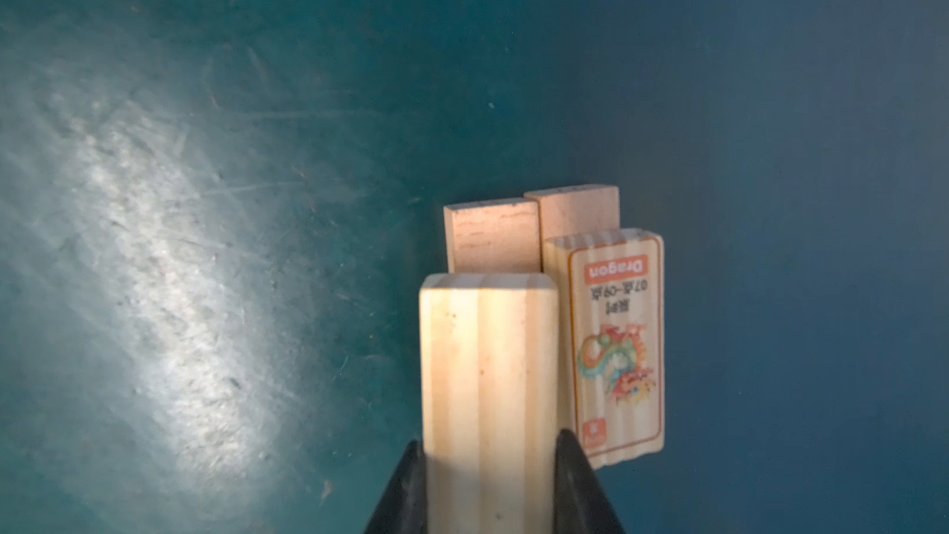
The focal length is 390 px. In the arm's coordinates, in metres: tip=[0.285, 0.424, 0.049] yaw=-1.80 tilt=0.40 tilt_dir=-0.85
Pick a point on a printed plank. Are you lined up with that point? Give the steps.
Printed plank: at (617, 338)
Where the gripper would land: (466, 458)
Offset right in the image: about 0.043 m
Offset up in the image: about 0.021 m
Image right, in the arm's axes = (cos(yaw), sin(yaw)) = (cos(-1.80), sin(-1.80)) = (-0.227, -0.974)
Image up, in the arm's axes = (-sin(yaw), cos(yaw)) = (0.974, -0.227)
Move = offset right * image right + offset up * image up = 0.043 * (-0.227, -0.974) + 0.021 * (0.974, -0.227) = (0.011, -0.047) m
Goal = tip + move = (0.285, 0.424) + (0.011, -0.047) = (0.296, 0.377) m
Length of the move = sqrt(0.011^2 + (-0.047)^2) = 0.048 m
Lined up (within 0.02 m)? 0.048 >= 0.02, so no
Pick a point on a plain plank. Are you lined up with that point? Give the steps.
Plain plank: at (486, 369)
Where the gripper would land: (466, 458)
Offset right in the image: about 0.002 m
Offset up in the image: about 0.025 m
Image right, in the arm's axes = (cos(yaw), sin(yaw)) = (cos(-1.80), sin(-1.80)) = (-0.227, -0.974)
Image up, in the arm's axes = (-sin(yaw), cos(yaw)) = (0.974, -0.227)
Move = offset right * image right + offset up * image up = 0.002 * (-0.227, -0.974) + 0.025 * (0.974, -0.227) = (0.024, -0.008) m
Goal = tip + move = (0.285, 0.424) + (0.024, -0.008) = (0.309, 0.416) m
Length of the move = sqrt(0.024^2 + (-0.008)^2) = 0.025 m
Lined up (within 0.02 m)? 0.025 >= 0.02, so no
